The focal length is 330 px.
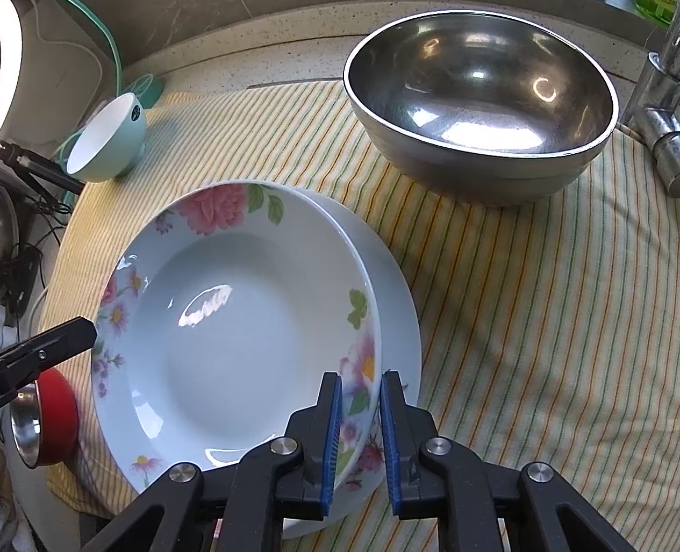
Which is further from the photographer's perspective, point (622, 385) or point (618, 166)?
point (618, 166)

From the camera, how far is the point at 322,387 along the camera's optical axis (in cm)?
10.3

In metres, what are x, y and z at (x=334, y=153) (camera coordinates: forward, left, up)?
(0.223, 0.005, 0.086)

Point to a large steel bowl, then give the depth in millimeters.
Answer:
[480,100], 173 millimeters

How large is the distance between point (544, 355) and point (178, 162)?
32.8 cm

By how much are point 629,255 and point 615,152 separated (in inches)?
3.21

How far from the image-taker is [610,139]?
166 millimetres

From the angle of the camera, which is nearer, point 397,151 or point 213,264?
point 397,151

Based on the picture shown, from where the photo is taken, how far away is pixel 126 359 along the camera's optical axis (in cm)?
17.1

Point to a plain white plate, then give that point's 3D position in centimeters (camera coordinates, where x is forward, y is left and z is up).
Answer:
(398, 330), at (13.0, -2.3, -2.2)

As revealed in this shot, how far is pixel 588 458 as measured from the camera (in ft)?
0.390

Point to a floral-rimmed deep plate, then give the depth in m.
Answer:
(236, 342), 0.166 m

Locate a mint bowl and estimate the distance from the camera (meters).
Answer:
[106,144], 0.244 meters

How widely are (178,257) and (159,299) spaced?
0.096 ft

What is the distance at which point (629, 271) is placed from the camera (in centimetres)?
14.0

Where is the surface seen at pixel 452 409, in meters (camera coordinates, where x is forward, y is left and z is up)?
(0.151, -0.057, -0.067)

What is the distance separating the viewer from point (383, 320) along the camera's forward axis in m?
0.124

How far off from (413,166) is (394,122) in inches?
1.96

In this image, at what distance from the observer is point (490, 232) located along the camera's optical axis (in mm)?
173

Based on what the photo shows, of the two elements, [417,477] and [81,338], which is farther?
[81,338]

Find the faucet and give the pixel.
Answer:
[678, 84]

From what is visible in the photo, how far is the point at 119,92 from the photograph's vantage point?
14.12 inches
